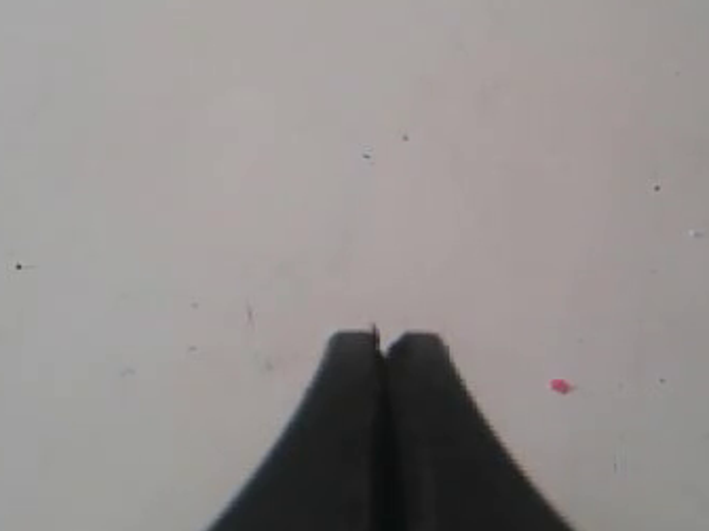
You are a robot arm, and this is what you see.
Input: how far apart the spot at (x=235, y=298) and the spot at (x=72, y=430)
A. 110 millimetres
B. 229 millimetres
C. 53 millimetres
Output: C. 53 millimetres
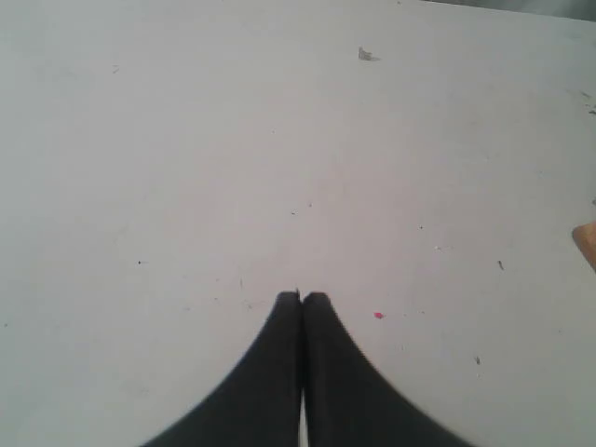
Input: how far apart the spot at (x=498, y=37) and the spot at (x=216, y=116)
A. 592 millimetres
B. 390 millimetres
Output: B. 390 millimetres
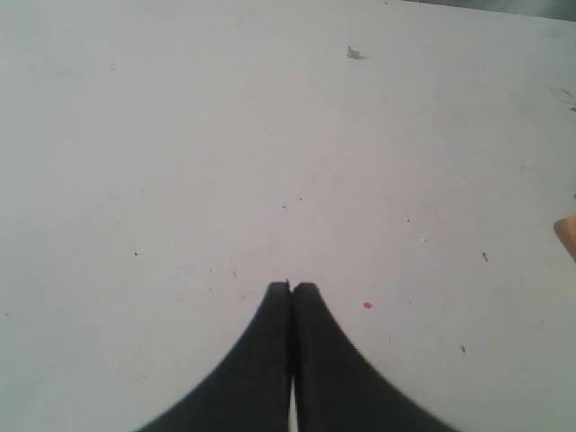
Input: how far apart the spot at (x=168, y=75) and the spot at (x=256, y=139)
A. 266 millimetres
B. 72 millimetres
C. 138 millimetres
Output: C. 138 millimetres
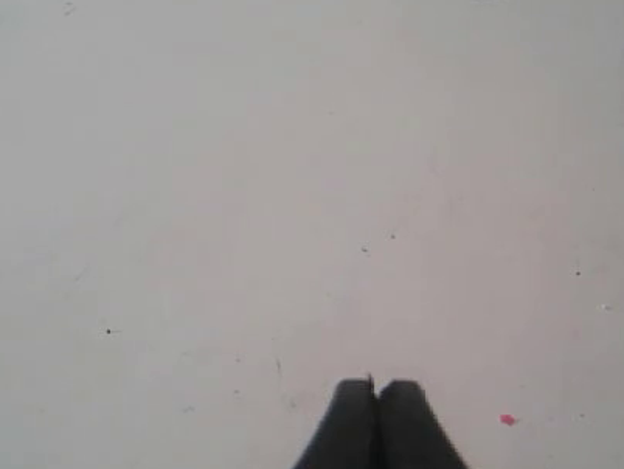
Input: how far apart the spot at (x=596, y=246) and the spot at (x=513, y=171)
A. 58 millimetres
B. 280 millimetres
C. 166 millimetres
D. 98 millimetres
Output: A. 58 millimetres
